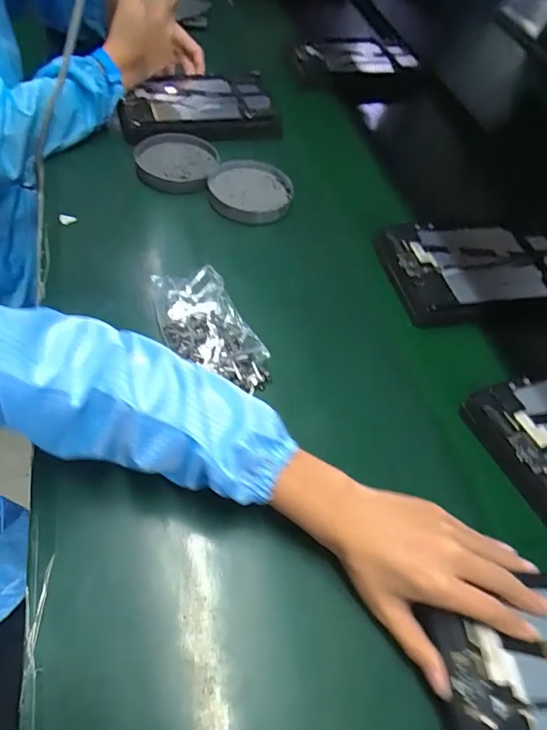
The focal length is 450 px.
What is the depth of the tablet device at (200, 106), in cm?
72.7
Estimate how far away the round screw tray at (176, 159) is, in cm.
64.8
